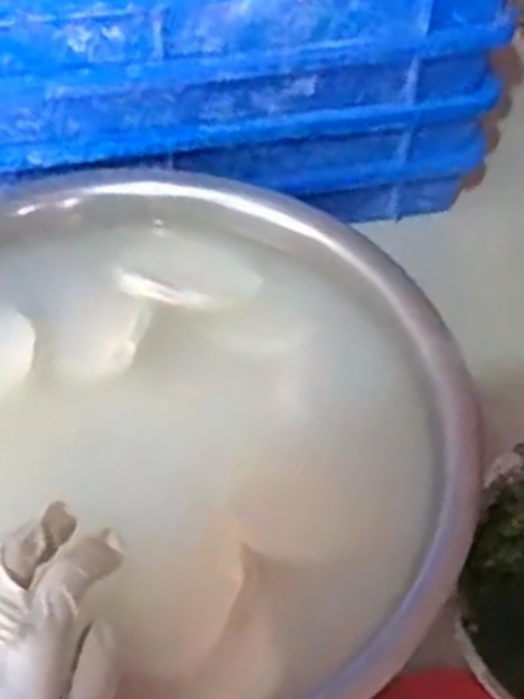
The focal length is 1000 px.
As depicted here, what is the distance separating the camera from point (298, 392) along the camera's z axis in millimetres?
586

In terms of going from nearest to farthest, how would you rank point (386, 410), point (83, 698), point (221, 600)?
point (83, 698), point (221, 600), point (386, 410)

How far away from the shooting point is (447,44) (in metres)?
0.643

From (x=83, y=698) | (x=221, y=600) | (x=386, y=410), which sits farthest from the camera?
(x=386, y=410)

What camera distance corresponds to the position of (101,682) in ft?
1.437

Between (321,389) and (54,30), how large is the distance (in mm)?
262

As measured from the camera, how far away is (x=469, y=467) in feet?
1.684

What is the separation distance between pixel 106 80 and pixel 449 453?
12.28 inches

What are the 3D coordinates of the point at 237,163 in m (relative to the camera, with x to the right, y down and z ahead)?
(-0.017, -0.131, 0.700)

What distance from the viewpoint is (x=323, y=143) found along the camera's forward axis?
0.700 m

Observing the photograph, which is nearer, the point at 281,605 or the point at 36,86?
the point at 281,605

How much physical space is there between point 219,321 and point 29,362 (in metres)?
0.116

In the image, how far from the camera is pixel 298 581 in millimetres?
517

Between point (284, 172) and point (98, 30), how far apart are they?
0.571ft

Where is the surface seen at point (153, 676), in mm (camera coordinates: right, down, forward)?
(-51, 153, 464)

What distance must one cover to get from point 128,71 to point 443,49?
0.666 ft

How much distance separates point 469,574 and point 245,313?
20.0 cm

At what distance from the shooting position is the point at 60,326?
60.2cm

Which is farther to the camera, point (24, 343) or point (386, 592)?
point (24, 343)

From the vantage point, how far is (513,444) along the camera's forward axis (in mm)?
580

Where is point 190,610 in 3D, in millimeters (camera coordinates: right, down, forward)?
(-35, 129, 490)

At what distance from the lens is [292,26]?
61.3cm
